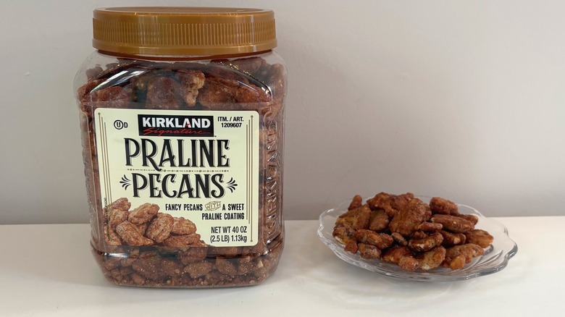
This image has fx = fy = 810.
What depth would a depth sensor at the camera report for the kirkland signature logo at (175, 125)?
53.1 cm
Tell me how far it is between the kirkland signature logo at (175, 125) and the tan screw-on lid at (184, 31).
6.2 cm
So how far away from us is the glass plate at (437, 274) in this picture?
57.1 cm
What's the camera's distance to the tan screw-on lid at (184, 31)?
51.2 cm
